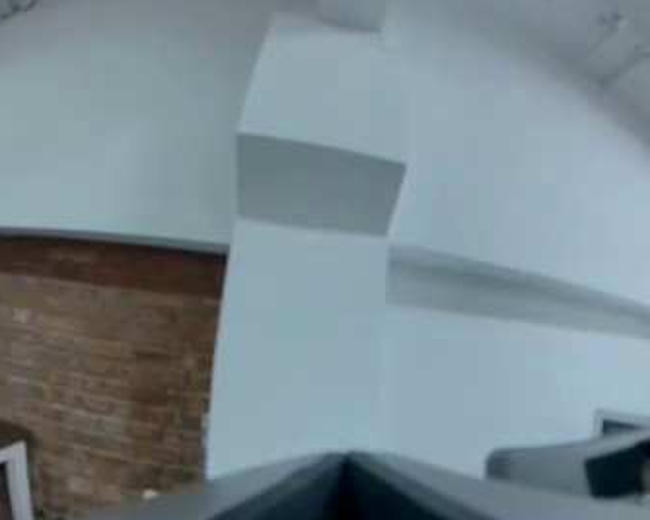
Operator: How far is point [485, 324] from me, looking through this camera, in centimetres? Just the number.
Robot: 96.8
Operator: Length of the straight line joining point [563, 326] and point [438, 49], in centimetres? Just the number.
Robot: 136.3
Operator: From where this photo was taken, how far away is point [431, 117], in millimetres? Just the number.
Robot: 1018
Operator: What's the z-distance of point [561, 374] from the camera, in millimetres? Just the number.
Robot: 963
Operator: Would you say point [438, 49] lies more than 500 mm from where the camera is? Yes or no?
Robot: Yes
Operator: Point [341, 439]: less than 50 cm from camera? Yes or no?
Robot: No
